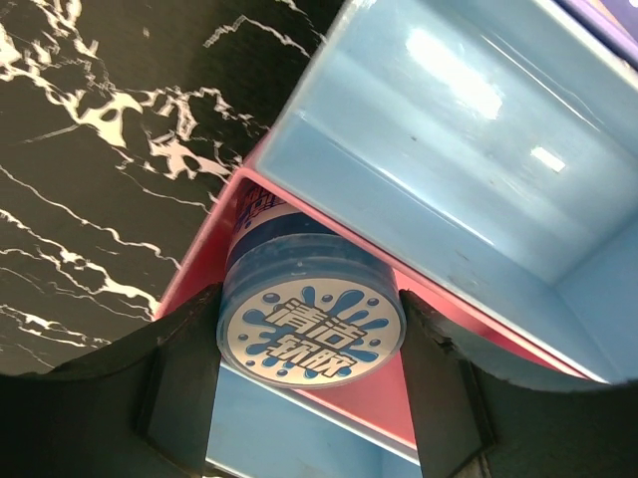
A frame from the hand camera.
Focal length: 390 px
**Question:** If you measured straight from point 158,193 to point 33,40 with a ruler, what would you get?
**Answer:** about 82 mm

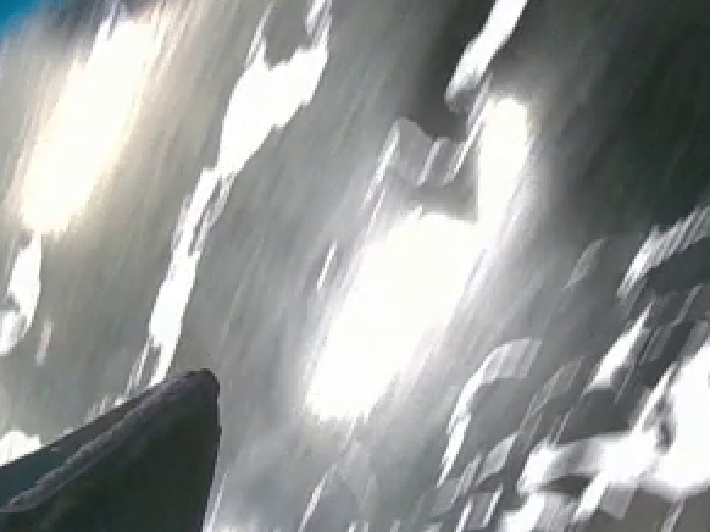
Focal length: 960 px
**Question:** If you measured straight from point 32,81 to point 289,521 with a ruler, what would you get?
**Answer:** about 130 mm

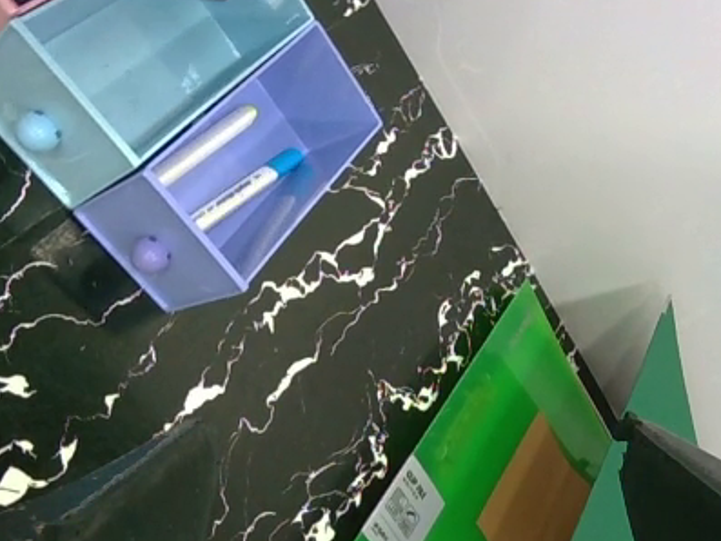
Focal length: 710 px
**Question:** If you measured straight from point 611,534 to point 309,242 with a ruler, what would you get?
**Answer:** about 290 mm

